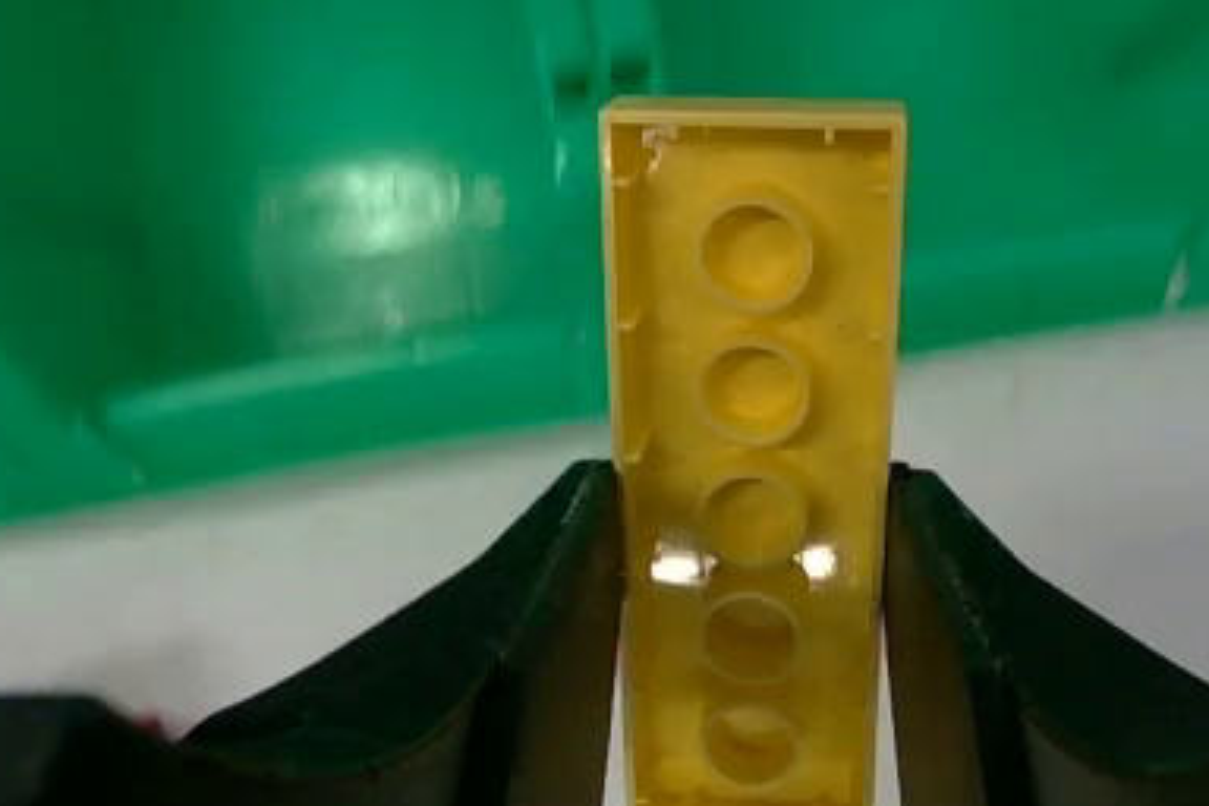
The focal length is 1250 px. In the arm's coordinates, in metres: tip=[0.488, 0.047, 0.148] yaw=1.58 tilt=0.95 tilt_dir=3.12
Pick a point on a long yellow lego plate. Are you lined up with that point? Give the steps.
Long yellow lego plate: at (754, 310)
Where the gripper would land if lowered vertically: (751, 492)
Error right in the image ≈ -0.001 m
Error up in the image ≈ 0.020 m
Image right, in the arm's axes = (cos(yaw), sin(yaw)) = (cos(1.58), sin(1.58)) = (-0.009, 1.000)
Image up, in the arm's axes = (-sin(yaw), cos(yaw)) = (-1.000, -0.009)
Move = error right × image right + error up × image up = -0.001 × (-0.009, 1.000) + 0.020 × (-1.000, -0.009) = (-0.020, -0.001) m
New position = tip + move = (0.488, 0.047) + (-0.020, -0.001) = (0.468, 0.046) m
Length of the move = √((-0.020)² + (-0.001)²) = 0.02002 m
Lined up (within 0.02 m)? 0.02002 ≥ 0.02, so no
